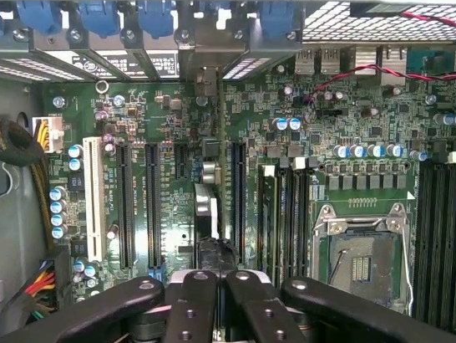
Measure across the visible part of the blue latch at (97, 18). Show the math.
Actual size ≈ 1.2 cm
Edge pixels: (81, 21), (118, 15)
Size in the image = √((118 − 81)² + (21 − 15)²) = 37 px
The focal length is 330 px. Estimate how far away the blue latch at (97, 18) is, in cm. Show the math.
Depth = focal length × actual size / size in the image = 330 × 1.2 / 37 = 10.7 cm
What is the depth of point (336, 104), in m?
0.236
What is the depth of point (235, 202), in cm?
23.6
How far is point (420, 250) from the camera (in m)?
0.249
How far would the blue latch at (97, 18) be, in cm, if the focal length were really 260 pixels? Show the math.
Depth = focal length × actual size / size in the image = 260 × 1.2 / 37 = 8.4 cm
